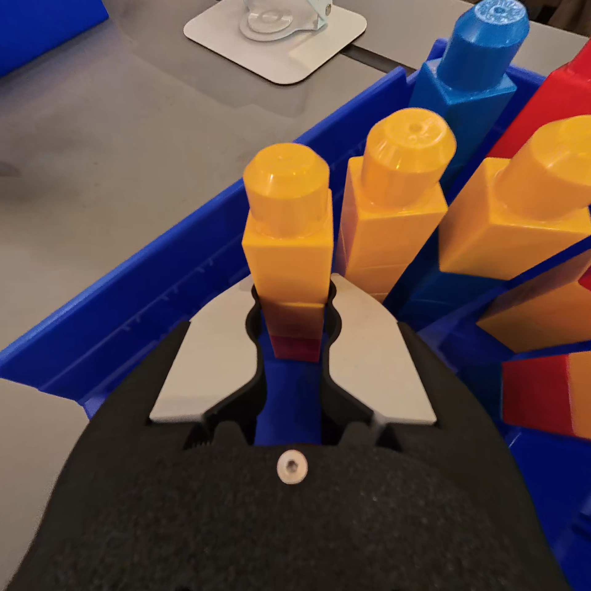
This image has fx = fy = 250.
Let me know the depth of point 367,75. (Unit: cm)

Roughly 29.7 cm.

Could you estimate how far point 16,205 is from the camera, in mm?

It's roughly 267 mm from the lens.

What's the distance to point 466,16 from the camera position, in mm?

I'd say 98 mm.

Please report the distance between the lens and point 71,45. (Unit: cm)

That's 37.5 cm.

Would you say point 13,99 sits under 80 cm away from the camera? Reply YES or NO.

YES

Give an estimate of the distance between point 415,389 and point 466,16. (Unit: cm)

It's about 14.3 cm.

